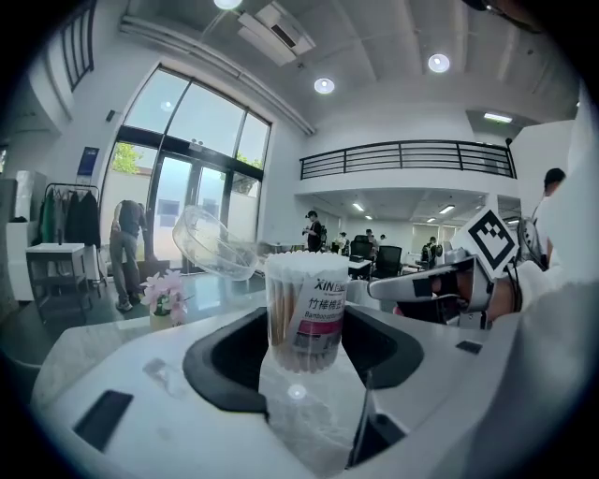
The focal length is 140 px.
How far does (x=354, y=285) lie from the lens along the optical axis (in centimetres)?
92.5

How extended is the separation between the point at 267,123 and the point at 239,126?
3.507 ft

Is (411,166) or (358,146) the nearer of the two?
(411,166)

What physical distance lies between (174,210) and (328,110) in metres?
5.33

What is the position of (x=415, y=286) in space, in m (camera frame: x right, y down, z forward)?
(0.130, 0.056, 0.135)

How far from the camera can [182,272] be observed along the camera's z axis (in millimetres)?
2301

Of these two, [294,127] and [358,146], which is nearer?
[358,146]

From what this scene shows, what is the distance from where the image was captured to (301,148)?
14.771 ft

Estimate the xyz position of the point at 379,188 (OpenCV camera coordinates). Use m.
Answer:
(1.847, -1.222, 3.086)

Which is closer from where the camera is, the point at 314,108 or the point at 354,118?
the point at 354,118

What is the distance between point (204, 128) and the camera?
226.2 cm

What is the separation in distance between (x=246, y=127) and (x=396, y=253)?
15.774 feet

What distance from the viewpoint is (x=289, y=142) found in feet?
13.32

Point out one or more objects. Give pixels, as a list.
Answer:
- cotton swab container (306, 314)
- clear lid (214, 246)

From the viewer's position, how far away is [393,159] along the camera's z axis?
2915 millimetres

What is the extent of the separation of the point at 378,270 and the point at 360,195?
2.95 metres

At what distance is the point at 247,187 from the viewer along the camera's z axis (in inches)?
136.49

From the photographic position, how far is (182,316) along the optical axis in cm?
34.2
